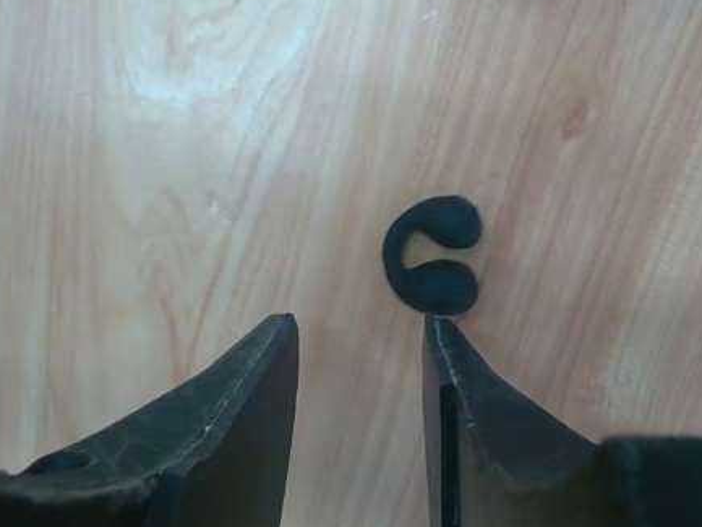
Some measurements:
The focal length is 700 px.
What lateral correction lines the TCP up with the black earbud? Measure in centimeters. Round it. Answer in a sentence. The TCP must translate sideways to align with the black earbud, by 2 cm right.
What depth would a depth sensor at the camera report for the black earbud? Measure in centimeters. Round it. Answer in a sentence. As far as I can tell, the black earbud is 16 cm from the camera.
